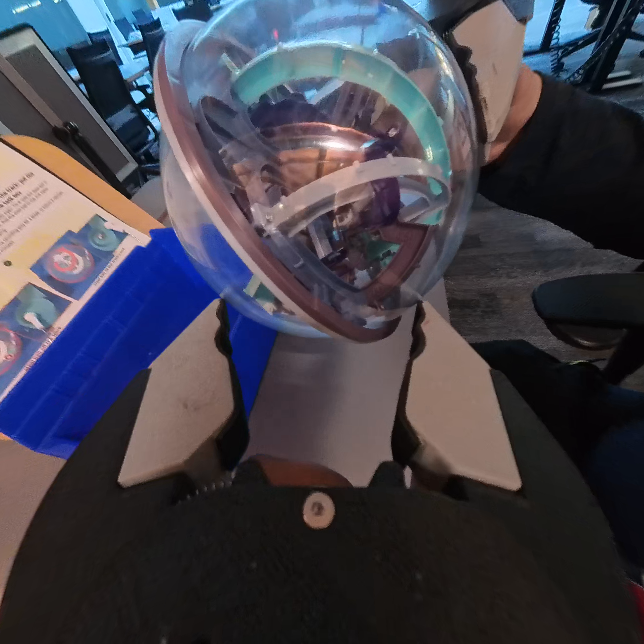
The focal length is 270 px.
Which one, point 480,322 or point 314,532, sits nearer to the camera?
point 314,532

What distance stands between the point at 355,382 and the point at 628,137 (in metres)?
0.31

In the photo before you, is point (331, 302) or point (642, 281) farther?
point (642, 281)

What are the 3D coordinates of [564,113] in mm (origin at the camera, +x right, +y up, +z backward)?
(186, 160, -207)

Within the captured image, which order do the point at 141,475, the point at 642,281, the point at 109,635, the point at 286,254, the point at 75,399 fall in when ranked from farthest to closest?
1. the point at 642,281
2. the point at 75,399
3. the point at 286,254
4. the point at 141,475
5. the point at 109,635

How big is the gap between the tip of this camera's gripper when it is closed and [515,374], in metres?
0.41

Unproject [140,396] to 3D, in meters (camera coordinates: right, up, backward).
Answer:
(-0.051, -0.021, -0.077)

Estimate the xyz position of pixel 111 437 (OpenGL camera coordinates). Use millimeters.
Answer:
(-52, -28, -66)

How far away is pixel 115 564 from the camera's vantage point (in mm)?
43

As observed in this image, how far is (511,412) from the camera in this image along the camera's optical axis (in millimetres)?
73

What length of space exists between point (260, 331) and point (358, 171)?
0.25 m

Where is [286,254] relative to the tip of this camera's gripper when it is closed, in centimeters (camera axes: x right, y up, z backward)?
(-1.1, 0.7, 6.6)

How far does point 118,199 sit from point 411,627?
1.802 ft

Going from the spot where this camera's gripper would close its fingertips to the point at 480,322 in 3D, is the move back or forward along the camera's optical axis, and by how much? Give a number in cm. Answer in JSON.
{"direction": "forward", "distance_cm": 100.2}

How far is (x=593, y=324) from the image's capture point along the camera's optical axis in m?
0.36

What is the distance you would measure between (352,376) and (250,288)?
9.10 inches

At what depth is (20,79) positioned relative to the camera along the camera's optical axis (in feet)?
1.91

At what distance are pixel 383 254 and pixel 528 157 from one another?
221 mm

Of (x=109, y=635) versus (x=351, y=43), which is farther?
(x=351, y=43)

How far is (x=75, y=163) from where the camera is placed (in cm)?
38.5

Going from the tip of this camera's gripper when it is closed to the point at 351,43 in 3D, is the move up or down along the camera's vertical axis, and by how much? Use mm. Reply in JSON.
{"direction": "up", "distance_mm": 82}

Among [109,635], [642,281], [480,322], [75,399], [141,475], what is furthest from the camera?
[480,322]

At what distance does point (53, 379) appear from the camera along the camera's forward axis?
0.946 ft

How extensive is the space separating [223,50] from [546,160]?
26.0 centimetres

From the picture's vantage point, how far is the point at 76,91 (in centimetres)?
68.0

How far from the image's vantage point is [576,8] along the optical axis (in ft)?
10.21

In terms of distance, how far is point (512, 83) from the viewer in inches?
4.56
